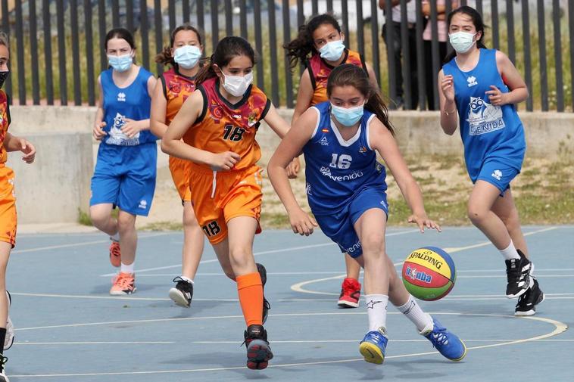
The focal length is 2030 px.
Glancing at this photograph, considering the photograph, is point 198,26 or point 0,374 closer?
point 0,374

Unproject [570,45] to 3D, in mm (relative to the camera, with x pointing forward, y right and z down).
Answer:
(26895, 3754, -1935)

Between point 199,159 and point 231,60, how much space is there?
64 cm

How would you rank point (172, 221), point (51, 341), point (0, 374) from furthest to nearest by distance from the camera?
point (172, 221)
point (51, 341)
point (0, 374)

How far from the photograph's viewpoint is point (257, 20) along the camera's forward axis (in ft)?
92.9

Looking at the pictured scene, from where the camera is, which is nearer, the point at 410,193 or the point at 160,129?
the point at 410,193

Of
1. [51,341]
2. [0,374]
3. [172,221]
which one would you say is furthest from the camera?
[172,221]

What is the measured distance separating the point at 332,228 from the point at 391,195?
45.4 ft

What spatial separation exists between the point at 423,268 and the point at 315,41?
152 inches

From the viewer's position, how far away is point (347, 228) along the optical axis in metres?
11.9

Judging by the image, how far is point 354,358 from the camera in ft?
38.8

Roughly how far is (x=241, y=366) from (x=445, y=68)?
3792 mm

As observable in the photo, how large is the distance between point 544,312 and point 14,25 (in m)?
21.4

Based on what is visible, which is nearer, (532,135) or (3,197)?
(3,197)

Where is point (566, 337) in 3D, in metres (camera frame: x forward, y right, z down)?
(12.34, 1.69, 0.89)

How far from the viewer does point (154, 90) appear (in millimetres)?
15379

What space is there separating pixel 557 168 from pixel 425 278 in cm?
1436

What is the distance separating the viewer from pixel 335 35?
611 inches

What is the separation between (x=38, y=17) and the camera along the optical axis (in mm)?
31433

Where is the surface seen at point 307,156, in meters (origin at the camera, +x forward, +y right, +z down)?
(11.98, 0.12, -0.20)

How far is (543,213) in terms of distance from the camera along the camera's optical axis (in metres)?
23.3

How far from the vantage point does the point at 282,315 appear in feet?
47.9

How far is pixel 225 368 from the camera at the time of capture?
38.0ft
